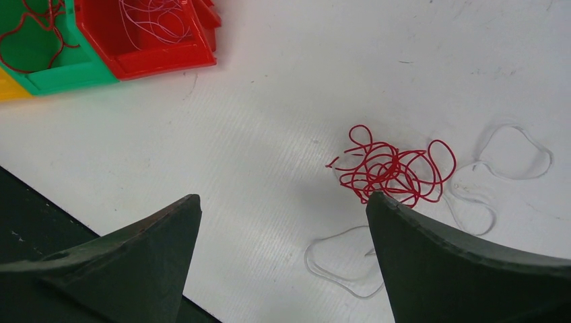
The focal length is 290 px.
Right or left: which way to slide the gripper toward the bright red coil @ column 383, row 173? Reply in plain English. In this image, the bright red coil @ column 383, row 173 sits on the gripper's right.
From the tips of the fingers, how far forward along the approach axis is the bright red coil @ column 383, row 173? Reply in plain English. Ignoring sideways offset, the bright red coil @ column 383, row 173 is ahead of the fingertips along the gripper's pointing direction by 4.0 inches.
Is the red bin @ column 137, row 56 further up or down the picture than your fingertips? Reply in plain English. The red bin @ column 137, row 56 is further up in the picture.
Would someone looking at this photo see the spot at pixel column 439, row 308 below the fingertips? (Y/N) Y.
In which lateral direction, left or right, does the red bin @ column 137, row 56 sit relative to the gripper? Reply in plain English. With the gripper as reference, the red bin @ column 137, row 56 sits to the left.
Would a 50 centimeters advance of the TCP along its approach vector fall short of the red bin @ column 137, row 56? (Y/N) N
